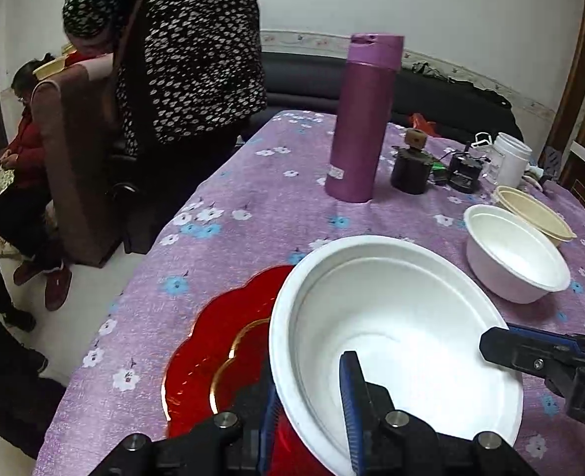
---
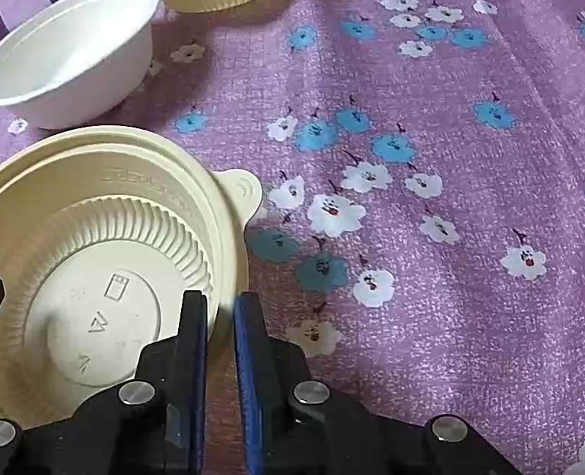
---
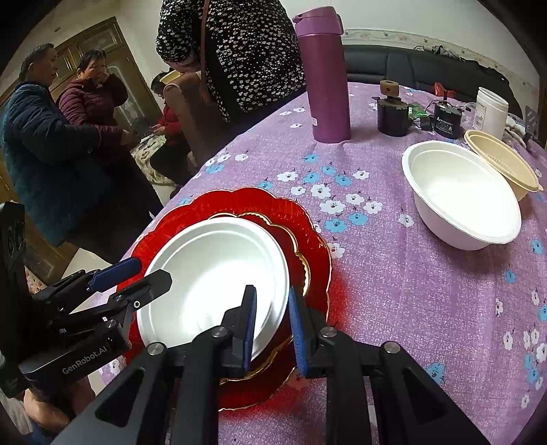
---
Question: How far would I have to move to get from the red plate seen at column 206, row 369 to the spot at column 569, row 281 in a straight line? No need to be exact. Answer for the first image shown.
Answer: 0.36 m

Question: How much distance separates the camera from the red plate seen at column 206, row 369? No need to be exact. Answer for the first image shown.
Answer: 0.16 m

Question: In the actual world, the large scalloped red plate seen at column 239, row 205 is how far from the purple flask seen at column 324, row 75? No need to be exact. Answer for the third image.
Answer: 0.22 m

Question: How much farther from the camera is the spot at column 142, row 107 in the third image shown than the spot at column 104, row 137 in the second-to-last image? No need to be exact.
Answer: 2.08 m

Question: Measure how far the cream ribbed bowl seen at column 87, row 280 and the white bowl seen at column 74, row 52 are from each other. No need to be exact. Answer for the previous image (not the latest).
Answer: 0.23 m

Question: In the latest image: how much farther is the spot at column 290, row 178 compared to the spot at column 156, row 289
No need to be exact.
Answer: 0.14 m

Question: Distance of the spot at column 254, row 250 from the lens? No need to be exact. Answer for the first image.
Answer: 0.29 m

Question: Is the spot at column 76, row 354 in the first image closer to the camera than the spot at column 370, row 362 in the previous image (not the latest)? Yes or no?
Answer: No

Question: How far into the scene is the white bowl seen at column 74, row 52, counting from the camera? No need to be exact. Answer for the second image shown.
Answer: 0.32 m

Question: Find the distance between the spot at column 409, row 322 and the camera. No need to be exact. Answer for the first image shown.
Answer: 0.16 m

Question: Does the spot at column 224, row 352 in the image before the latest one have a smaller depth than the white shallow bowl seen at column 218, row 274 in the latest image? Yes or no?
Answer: Yes

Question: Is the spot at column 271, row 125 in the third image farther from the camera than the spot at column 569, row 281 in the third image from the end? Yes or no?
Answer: Yes

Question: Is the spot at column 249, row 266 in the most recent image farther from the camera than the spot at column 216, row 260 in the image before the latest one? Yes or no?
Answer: Yes

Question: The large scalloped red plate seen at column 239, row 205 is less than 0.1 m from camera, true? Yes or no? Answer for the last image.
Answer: No

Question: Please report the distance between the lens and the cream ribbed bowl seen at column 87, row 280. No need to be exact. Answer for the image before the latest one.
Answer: 0.19 m

